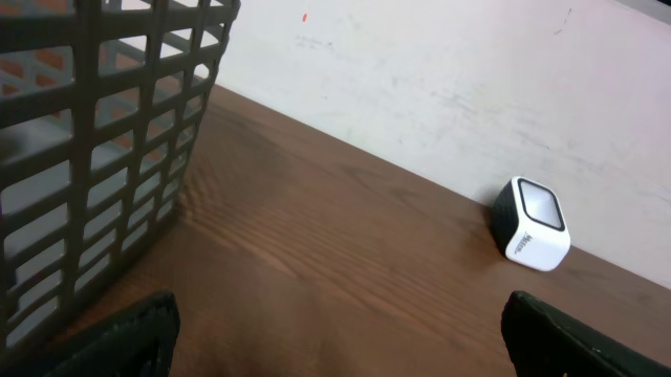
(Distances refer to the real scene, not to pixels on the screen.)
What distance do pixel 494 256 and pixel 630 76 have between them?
325 millimetres

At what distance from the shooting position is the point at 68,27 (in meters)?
0.103

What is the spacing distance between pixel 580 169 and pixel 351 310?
48.0cm

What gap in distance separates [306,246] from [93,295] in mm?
187

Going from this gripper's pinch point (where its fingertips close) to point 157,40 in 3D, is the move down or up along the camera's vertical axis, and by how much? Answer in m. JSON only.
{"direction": "up", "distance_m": 0.098}

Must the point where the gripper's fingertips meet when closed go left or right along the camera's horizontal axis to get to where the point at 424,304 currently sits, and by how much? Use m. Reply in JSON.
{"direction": "right", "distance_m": 0.092}

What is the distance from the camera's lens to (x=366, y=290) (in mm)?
342

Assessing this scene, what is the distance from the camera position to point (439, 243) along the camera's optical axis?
0.461 m

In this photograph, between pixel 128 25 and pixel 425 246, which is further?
pixel 425 246

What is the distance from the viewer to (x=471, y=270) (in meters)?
0.435

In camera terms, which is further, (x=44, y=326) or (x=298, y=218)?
(x=298, y=218)

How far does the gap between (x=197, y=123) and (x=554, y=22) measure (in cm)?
50.5

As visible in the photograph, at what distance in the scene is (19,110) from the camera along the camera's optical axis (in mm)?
101

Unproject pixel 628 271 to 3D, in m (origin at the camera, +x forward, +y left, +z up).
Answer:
(0.612, -0.529, -0.150)

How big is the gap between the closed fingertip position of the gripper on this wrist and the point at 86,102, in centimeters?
11.6

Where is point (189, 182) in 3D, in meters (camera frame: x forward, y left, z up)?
(0.377, 0.165, 0.007)

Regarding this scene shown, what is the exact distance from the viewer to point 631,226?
1.919 ft

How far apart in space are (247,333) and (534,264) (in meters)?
0.422

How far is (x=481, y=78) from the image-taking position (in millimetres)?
523

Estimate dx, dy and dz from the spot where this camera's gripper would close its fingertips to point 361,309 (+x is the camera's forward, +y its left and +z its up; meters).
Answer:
(0.224, -0.023, -0.079)

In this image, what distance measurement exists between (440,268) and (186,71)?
350mm

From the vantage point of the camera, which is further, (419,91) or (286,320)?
(419,91)

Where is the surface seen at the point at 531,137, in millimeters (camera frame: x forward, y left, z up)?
(549, -314, 84)

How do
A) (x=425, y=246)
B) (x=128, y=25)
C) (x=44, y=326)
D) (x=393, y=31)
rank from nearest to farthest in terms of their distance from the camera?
(x=128, y=25)
(x=44, y=326)
(x=425, y=246)
(x=393, y=31)

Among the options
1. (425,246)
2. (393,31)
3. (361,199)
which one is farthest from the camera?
(393,31)

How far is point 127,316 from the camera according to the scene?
0.252ft

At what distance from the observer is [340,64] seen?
1.824ft
